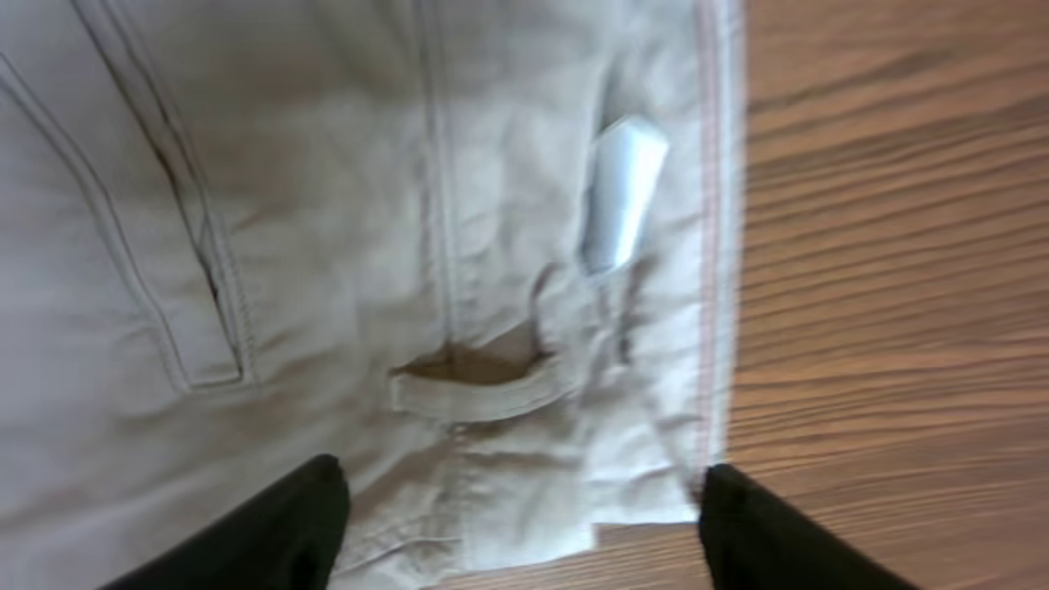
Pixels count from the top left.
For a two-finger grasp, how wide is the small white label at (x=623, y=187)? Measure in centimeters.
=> 2.2 centimeters.
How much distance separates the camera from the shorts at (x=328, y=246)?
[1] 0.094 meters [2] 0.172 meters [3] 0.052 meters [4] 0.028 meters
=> [2] 0.172 meters
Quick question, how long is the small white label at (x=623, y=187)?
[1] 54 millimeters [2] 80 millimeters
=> [1] 54 millimeters
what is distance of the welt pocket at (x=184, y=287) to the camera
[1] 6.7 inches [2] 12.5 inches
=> [1] 6.7 inches
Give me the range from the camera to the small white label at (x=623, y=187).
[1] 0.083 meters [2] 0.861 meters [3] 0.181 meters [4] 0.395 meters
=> [3] 0.181 meters
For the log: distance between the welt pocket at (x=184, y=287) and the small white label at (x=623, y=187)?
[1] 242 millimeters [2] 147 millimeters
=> [2] 147 millimeters
